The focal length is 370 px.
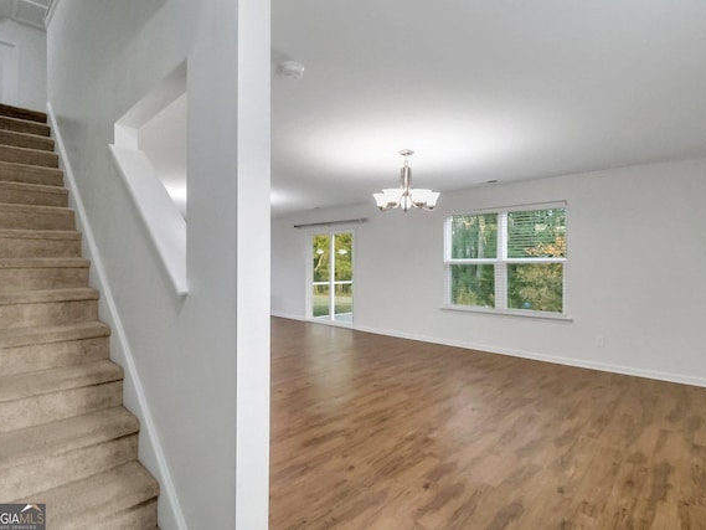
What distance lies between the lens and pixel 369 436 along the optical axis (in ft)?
8.87

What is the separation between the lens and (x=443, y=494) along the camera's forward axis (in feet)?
6.62

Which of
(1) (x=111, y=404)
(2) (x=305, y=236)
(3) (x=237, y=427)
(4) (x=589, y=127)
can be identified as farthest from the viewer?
(2) (x=305, y=236)

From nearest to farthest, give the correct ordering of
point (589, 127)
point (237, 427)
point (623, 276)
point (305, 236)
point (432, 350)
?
point (237, 427) < point (589, 127) < point (623, 276) < point (432, 350) < point (305, 236)

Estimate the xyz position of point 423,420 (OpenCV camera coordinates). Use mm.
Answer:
(576, 1257, 2992)

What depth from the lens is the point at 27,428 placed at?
1.48 meters

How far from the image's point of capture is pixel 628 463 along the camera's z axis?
7.71 feet

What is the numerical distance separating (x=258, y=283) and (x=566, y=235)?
4.83 meters

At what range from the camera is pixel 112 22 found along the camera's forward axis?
2059 mm

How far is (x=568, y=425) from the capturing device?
2.93 metres

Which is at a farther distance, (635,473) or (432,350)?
(432,350)

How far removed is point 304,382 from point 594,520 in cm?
273

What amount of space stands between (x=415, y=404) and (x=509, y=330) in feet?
8.50

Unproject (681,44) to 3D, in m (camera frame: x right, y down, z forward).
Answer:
(1.72, -1.15, 1.89)

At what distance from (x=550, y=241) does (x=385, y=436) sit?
3.70m

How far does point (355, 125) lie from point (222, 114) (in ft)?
7.06

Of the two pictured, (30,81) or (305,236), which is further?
(305,236)

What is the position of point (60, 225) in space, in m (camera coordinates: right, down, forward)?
(-1.82, -0.25, 2.36)

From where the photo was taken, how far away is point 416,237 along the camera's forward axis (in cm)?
637

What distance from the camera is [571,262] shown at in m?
4.75

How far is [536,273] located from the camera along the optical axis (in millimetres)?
5103

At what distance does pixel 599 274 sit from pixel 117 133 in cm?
506

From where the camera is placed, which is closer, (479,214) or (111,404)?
(111,404)
